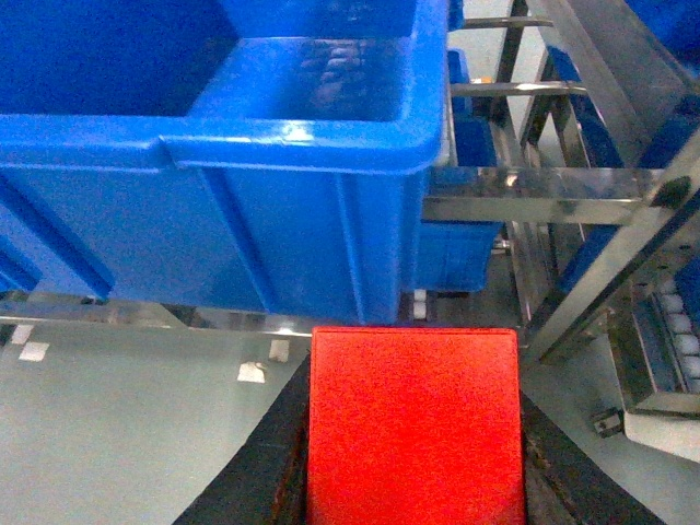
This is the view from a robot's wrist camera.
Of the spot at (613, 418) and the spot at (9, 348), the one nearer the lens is the spot at (613, 418).
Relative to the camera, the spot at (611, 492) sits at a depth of 6.2 cm.
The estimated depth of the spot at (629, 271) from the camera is 58.3 cm.
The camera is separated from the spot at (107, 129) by 19.2 cm.
